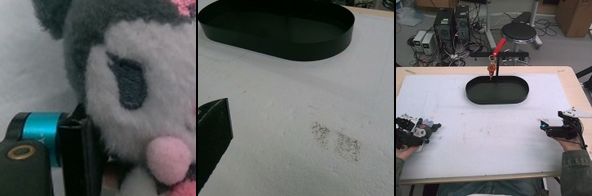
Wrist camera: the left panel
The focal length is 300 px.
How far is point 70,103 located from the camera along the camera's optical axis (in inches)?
4.93

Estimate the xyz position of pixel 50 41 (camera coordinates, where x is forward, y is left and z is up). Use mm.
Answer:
(129, 20, 24)

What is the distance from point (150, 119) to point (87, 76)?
1.6 centimetres

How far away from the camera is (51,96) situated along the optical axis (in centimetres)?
12.6

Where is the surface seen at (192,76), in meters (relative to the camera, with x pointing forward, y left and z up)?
(0.052, -0.017, 0.004)

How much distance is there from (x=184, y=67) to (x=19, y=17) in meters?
0.098

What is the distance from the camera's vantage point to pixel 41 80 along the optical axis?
12.7 centimetres

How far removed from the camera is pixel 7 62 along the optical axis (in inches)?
5.09

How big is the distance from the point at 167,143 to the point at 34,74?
0.085 meters

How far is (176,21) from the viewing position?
2.08 inches

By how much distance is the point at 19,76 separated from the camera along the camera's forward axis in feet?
0.421

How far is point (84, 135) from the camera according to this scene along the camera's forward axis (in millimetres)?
71

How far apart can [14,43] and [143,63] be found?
8.9 centimetres

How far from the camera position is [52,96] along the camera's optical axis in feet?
0.414

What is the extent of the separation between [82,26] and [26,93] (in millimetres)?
72

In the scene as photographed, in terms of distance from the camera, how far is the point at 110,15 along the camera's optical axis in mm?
57

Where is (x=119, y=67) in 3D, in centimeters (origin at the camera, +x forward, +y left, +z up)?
(5.7, -0.4, 0.6)
